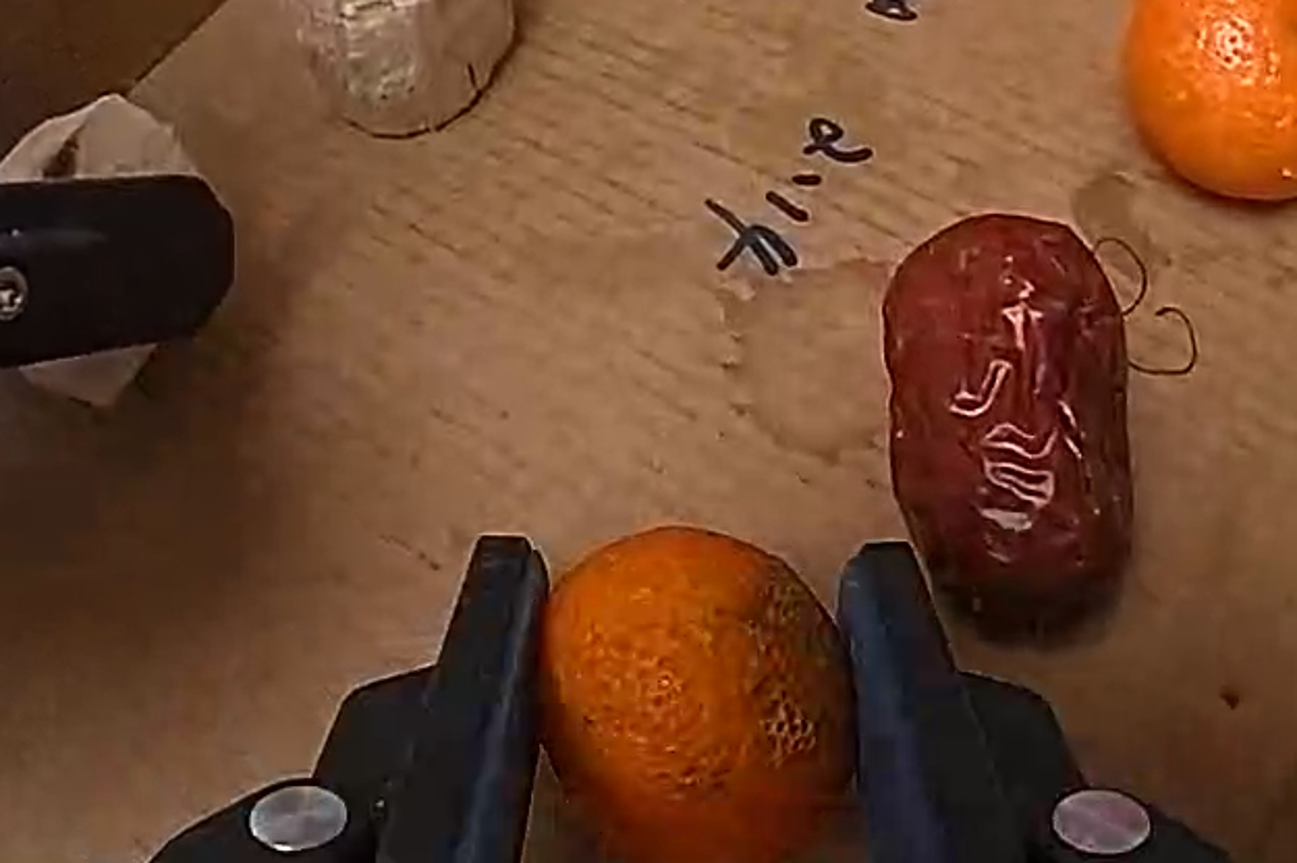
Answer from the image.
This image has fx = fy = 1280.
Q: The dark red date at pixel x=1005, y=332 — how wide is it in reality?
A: 2.4 cm.
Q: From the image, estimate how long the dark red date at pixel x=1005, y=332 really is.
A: 4.4 cm.
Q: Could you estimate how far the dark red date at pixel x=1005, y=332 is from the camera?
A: 12.4 cm.
